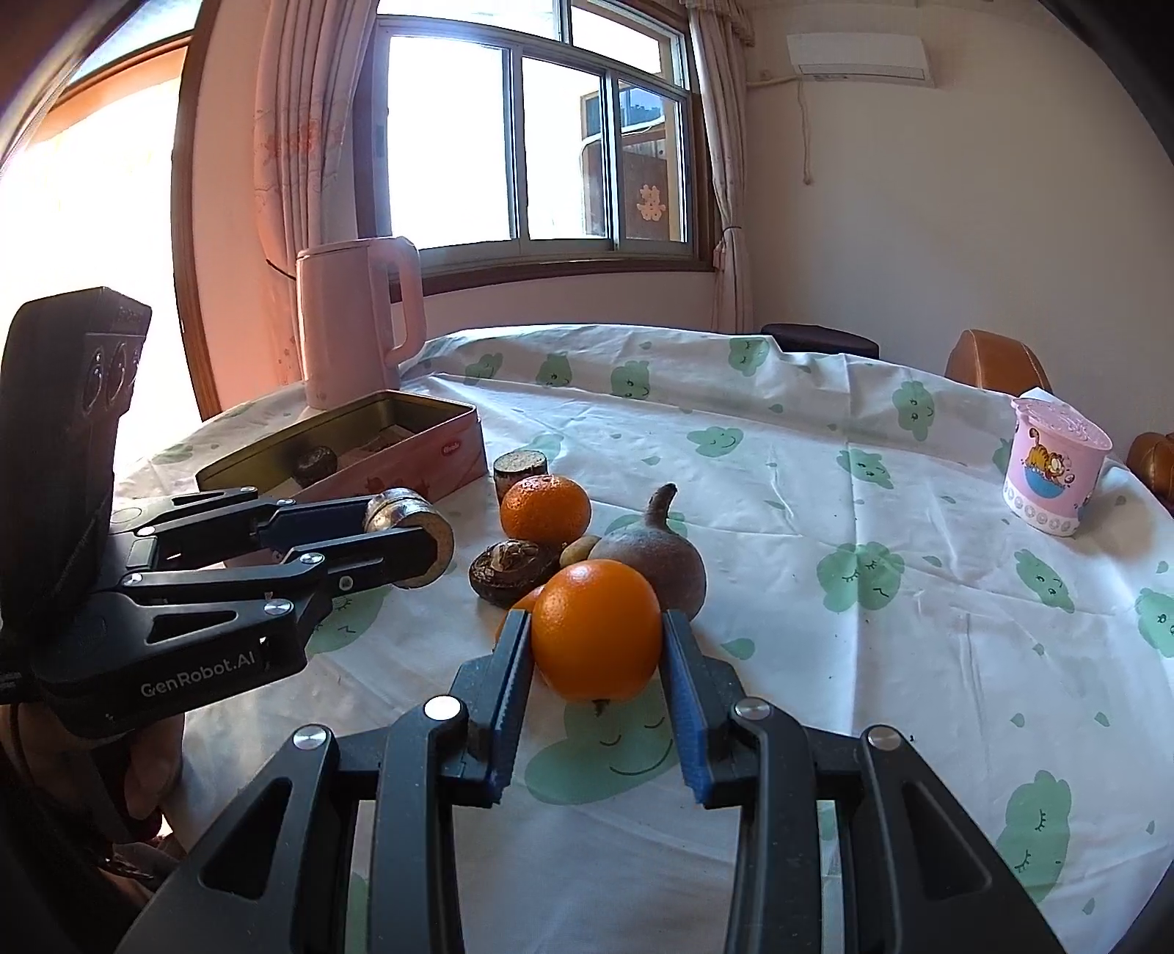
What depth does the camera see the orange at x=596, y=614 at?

0.109 m

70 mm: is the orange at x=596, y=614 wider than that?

no

